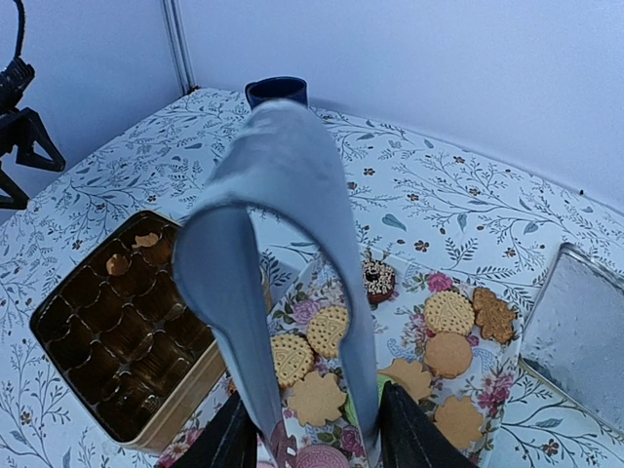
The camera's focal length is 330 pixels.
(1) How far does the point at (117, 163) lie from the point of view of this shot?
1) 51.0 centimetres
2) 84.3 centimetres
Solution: 1
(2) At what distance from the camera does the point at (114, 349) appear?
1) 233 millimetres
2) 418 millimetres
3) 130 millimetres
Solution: 1
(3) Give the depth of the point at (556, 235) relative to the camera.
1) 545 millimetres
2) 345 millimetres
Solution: 2
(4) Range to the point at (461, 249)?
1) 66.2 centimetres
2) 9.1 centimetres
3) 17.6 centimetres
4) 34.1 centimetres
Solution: 4
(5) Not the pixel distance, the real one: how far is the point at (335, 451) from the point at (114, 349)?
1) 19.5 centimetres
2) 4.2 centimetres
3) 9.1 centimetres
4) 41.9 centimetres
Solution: 1
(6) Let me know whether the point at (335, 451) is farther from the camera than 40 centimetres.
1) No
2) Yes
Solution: 1
